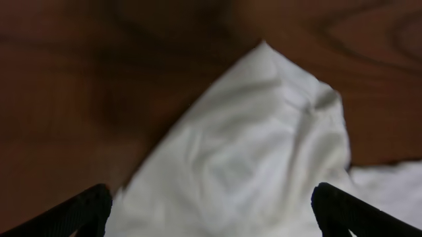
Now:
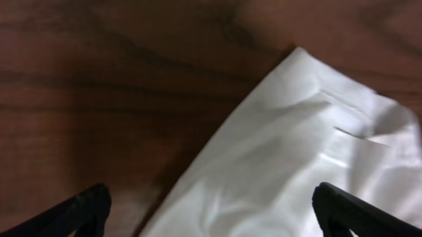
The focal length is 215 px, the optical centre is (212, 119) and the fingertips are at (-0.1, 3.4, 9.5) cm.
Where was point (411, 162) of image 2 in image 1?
[338, 130]
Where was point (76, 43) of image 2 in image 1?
[100, 28]
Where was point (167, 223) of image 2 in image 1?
[160, 158]
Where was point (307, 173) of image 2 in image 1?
[264, 131]
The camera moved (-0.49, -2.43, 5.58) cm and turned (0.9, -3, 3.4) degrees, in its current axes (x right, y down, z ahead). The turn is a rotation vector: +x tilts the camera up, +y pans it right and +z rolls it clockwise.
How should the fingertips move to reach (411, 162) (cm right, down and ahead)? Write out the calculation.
Match in image 1: (338, 130)
Lens distortion: small
Without the rotation = (338, 130) rotated by (-0.9, 3, -3.4) degrees = (354, 126)
Shift in x = 354 - 411 = -57 px
Pixels from centre = 354 - 212 = 142 px
Depth = (focal length * move right - pixels from centre * move ahead) / shift = (215 * (-0.49) - 142 * 5.58) / (-57) = (-105.35 - 792.36) / (-57) = -897.71 / (-57) = 15.7 cm
Right of the camera ≈ 14.7 cm
Down from the camera ≈ 3.2 cm
Offset = (right, down, depth) - fingertips = (14.7, 3.2, 15.7) - (-0.1, 3.4, 9.5) = (14.8, -0.2, 6.2) cm
Would the fingertips close on that exact spot? no
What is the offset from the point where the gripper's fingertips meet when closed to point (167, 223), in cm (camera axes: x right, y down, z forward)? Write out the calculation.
Match in image 1: (160, 158)
Lens distortion: small
Without the rotation = (160, 158) rotated by (-0.9, 3, -3.4) degrees = (174, 164)
Shift in y = 164 - 223 = -59 px
Pixels from centre = 164 - 119 = 45 px
Depth = (focal length * move down - pixels from centre * move ahead) / shift = (215 * (-2.43) - 45 * 5.58) / (-59) = (-522.45 - 251.1) / (-59) = -773.55 / (-59) = 13.1 cm
Right of the camera = (x - centre x) * depth / focal length = (167 - 212) * 13.1 / 215 = -2.7 cm
Down from the camera = (y - centre y) * depth / focal length = (223 - 119) * 13.1 / 215 = 6.3 cm
Offset = (right, down, depth) - fingertips = (-2.7, 6.3, 13.1) - (-0.1, 3.4, 9.5) = (-2.6, 2.9, 3.6) cm
Would the fingertips close on that exact spot? no
